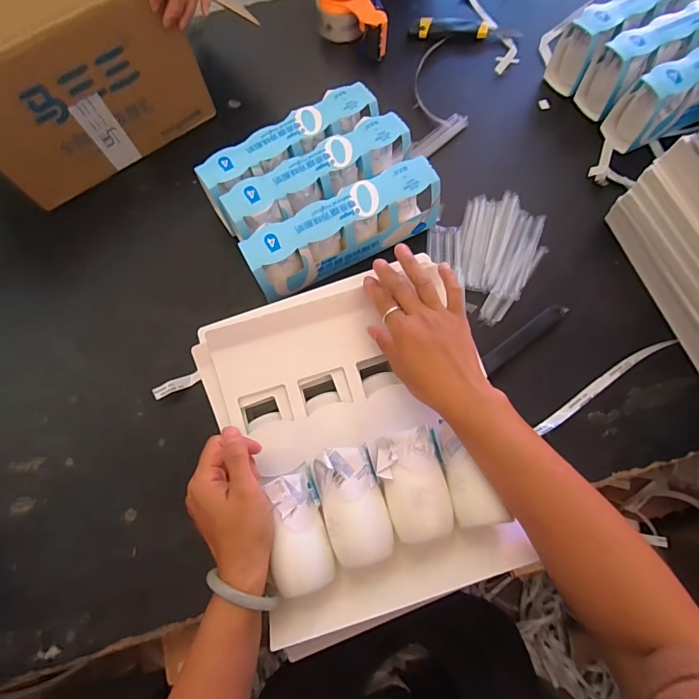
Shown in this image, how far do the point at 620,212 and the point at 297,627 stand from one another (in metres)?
0.645

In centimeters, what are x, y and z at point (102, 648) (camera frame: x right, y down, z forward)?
(-28.0, 34.0, 46.0)

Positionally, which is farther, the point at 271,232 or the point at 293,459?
the point at 271,232

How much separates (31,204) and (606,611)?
0.858 meters

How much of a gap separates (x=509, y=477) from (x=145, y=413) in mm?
456

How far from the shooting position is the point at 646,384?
52.3 centimetres

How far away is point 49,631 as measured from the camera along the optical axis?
468 mm

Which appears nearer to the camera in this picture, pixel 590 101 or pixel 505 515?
pixel 505 515

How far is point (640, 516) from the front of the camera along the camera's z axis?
0.595 meters

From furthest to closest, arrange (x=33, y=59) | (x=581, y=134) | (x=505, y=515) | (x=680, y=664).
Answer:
(x=581, y=134), (x=33, y=59), (x=505, y=515), (x=680, y=664)

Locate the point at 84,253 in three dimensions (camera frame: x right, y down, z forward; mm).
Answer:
(-406, -147, 626)

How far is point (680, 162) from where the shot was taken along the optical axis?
19.44 inches

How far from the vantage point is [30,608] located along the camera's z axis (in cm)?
48.1

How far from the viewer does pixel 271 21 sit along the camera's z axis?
2.321ft

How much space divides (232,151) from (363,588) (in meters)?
0.542

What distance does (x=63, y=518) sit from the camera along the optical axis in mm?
509

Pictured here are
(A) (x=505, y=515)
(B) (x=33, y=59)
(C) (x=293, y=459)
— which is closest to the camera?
(A) (x=505, y=515)

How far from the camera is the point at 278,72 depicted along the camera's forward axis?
2.424 ft

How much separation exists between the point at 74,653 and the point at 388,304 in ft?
1.719

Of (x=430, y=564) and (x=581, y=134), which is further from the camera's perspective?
(x=581, y=134)

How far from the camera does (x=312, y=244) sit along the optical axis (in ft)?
1.703

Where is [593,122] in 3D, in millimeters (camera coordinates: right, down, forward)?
(393, -365, 655)

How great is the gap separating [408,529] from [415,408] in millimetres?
117
